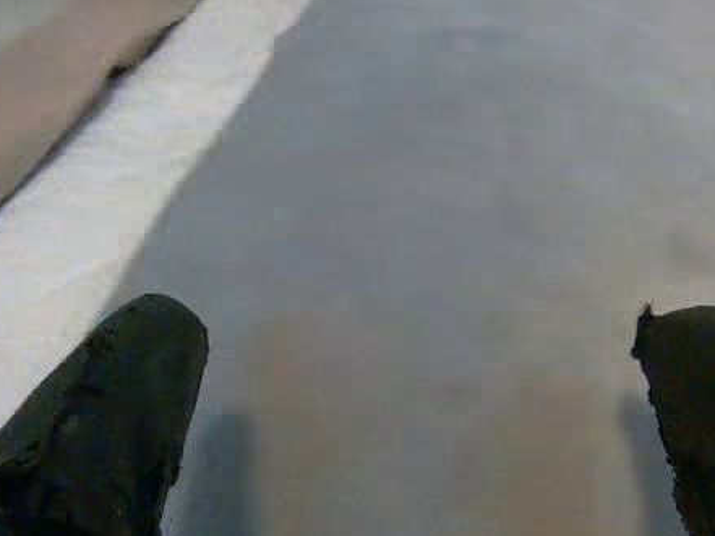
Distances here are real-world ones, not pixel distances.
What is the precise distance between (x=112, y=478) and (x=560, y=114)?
15.2cm

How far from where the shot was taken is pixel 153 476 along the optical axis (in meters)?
0.077

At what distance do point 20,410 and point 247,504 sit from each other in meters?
0.059

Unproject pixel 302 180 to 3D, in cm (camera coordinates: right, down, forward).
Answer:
(-1.5, -2.3, 17.8)

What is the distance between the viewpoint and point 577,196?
0.520 feet

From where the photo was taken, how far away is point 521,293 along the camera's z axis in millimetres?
140

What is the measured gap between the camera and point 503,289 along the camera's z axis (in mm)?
141

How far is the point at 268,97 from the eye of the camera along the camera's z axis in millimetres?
222

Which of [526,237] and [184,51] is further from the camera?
[184,51]

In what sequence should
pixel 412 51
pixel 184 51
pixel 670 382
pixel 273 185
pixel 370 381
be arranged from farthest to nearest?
pixel 184 51 → pixel 412 51 → pixel 273 185 → pixel 370 381 → pixel 670 382

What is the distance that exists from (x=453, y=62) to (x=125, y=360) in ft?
0.500

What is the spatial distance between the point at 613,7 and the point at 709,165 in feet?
0.309

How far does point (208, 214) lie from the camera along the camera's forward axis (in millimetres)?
182

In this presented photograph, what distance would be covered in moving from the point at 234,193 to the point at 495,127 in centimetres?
7.4

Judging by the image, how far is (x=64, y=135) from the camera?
48.4cm

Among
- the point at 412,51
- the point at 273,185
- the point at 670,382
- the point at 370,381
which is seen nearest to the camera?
the point at 670,382

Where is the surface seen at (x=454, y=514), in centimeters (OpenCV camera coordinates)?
(1.7, 4.3, 11.2)

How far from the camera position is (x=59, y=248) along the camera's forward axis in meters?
0.388

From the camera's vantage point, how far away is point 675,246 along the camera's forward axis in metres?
0.149

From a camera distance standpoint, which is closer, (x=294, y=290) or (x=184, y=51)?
(x=294, y=290)

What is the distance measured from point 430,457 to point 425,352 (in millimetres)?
22

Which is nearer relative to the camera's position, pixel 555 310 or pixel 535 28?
pixel 555 310

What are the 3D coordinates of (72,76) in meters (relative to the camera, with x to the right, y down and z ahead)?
(-0.219, -0.147, 0.513)
